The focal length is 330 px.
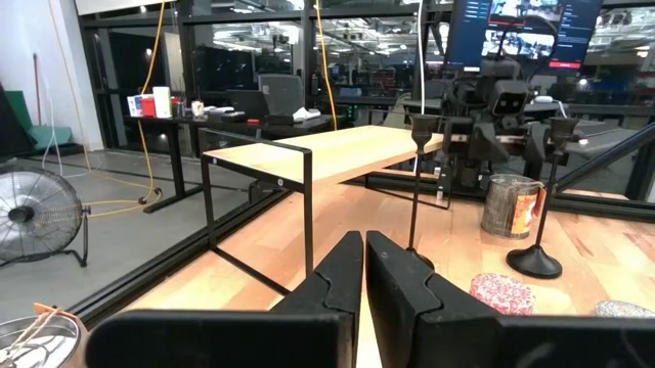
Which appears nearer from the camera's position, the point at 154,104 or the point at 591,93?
the point at 154,104

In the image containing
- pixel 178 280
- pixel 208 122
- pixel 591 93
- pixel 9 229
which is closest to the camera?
pixel 178 280

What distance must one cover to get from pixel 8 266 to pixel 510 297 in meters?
2.599

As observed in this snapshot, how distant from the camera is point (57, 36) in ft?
10.826

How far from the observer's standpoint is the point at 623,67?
2572 mm

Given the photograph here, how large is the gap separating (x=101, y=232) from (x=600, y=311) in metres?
2.758

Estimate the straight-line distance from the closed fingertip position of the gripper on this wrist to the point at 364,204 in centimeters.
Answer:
57.5

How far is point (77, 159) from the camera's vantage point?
3.751 meters

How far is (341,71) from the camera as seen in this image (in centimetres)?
302.8

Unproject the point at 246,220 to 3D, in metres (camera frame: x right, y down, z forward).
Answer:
(-0.148, 0.058, 0.584)

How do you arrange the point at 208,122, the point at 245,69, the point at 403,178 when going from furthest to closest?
the point at 245,69 > the point at 208,122 > the point at 403,178

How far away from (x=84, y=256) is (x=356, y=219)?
2.119m

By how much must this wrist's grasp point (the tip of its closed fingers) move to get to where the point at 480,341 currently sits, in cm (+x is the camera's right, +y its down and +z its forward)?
(0.8, -0.1, -7.1)

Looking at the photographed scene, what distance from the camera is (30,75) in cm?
338.0

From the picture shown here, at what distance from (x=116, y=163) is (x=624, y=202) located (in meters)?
4.450

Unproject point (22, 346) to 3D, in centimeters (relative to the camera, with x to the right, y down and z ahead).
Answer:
(-26.8, 13.8, 28.7)

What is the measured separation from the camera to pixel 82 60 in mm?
3465

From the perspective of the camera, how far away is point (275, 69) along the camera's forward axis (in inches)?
131.65

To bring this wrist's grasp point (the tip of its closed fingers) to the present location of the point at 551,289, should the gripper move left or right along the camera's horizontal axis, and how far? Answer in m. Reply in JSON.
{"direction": "right", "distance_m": 0.264}

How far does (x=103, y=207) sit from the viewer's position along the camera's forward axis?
9.002ft

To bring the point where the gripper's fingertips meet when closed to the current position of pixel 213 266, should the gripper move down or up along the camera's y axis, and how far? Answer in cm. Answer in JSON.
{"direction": "down", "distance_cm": 8.7}

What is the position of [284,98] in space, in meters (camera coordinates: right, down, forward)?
(-0.382, -0.730, 2.722)

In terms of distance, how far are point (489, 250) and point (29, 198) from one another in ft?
5.776

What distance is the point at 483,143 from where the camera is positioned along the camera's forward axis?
0.511 m

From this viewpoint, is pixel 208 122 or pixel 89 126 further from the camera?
pixel 89 126

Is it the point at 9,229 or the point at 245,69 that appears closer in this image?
the point at 9,229

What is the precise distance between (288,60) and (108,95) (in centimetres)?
205.7
